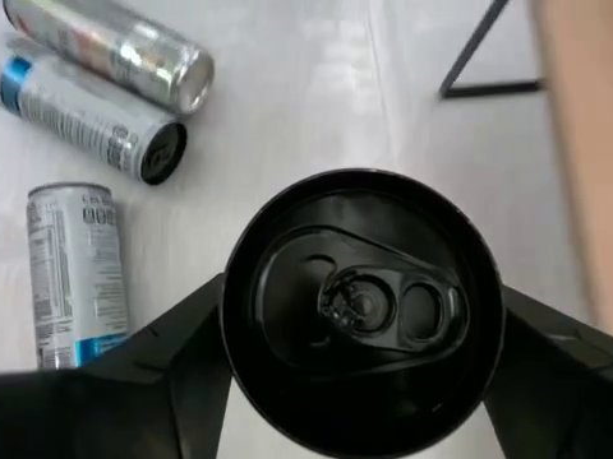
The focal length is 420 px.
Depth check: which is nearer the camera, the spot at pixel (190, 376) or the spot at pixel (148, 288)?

the spot at pixel (190, 376)

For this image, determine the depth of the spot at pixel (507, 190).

33.7 cm

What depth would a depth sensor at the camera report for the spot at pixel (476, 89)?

35.0 cm

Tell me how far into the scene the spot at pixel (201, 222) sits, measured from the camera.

33.4 cm

